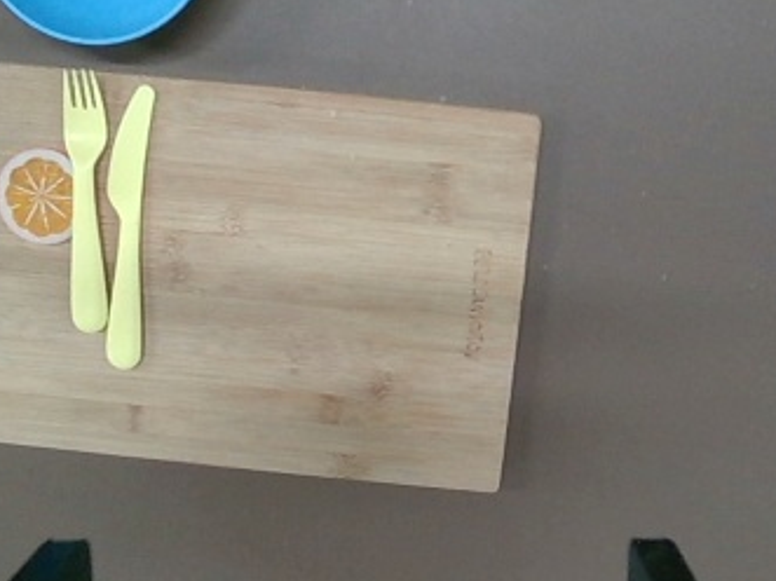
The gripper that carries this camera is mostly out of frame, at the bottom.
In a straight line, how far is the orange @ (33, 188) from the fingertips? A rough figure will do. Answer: 18 inches
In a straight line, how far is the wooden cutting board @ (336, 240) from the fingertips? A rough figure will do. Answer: 15 inches
